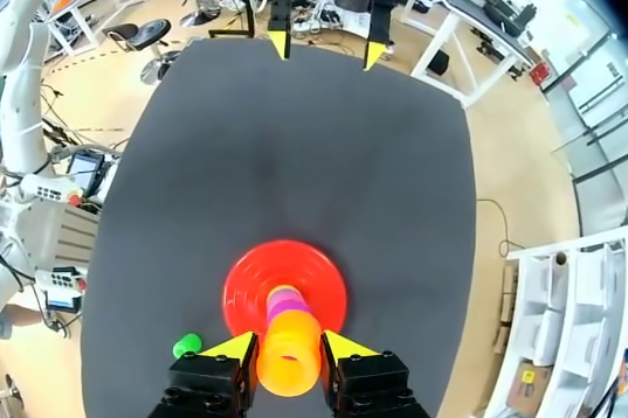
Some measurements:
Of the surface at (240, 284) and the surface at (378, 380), the surface at (240, 284) is lower.
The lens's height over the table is 34.9 cm.
